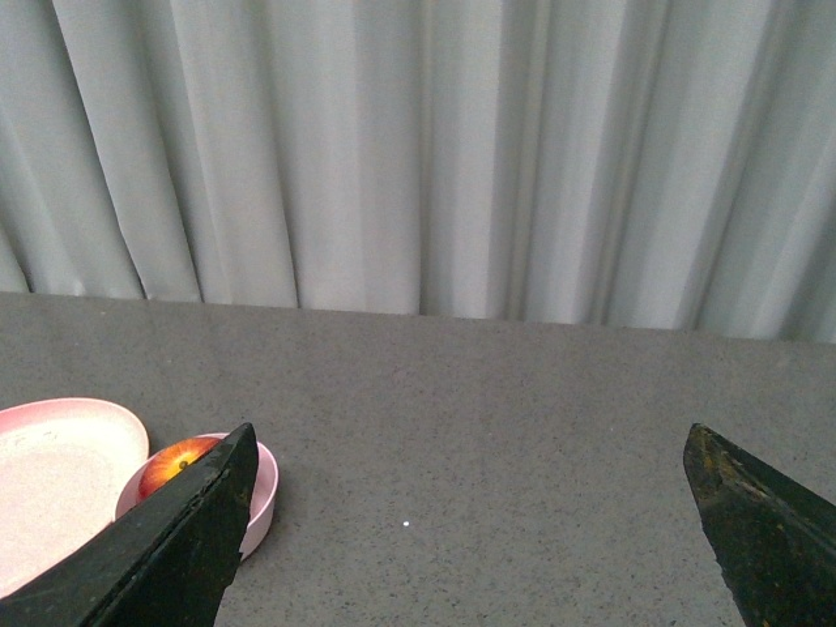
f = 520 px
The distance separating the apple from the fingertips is 39.0 centimeters.
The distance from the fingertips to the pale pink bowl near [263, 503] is 36.7 centimeters.
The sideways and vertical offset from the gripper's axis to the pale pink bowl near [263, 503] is 13.4 centimeters to the left and 26.8 centimeters down.
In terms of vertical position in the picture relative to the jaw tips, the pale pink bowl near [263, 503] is further down.
